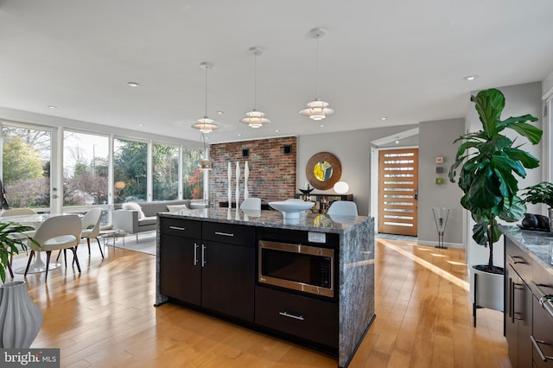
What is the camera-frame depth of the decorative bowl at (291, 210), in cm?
252.0
